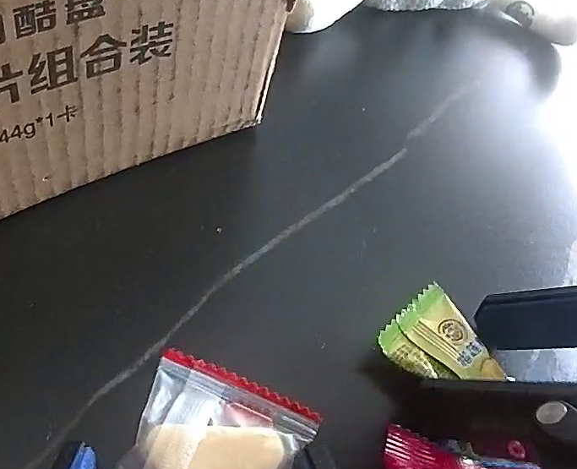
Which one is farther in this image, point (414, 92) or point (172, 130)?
point (414, 92)

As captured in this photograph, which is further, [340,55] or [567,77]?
[567,77]

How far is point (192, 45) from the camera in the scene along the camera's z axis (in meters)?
0.152

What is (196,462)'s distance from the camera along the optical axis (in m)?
0.108

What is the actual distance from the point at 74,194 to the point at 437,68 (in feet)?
0.713

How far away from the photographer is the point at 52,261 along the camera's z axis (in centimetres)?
14.8

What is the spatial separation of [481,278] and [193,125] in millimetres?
118

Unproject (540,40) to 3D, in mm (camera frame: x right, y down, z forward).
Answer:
(220, -172, 389)

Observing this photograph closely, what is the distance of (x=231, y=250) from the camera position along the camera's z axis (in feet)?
0.544

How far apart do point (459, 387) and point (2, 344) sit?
0.408ft

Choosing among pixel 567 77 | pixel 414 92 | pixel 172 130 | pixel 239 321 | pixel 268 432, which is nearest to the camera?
pixel 268 432

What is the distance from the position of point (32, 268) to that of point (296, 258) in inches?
3.31

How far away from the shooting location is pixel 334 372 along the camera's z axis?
0.145m

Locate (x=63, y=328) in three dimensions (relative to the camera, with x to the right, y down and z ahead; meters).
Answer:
(-0.063, 0.026, 0.135)

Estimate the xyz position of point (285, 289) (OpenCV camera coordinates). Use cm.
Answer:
(-0.1, 1.7, 16.0)

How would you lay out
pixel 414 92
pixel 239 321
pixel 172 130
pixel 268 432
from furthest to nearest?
pixel 414 92
pixel 172 130
pixel 239 321
pixel 268 432

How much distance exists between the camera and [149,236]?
0.532 feet

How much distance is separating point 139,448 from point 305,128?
5.85 inches

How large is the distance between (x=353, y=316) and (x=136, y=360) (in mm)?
67

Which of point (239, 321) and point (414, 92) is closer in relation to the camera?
point (239, 321)

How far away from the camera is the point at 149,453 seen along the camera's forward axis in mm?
108

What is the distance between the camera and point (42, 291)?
5.53 inches

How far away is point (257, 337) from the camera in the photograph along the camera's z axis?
147mm
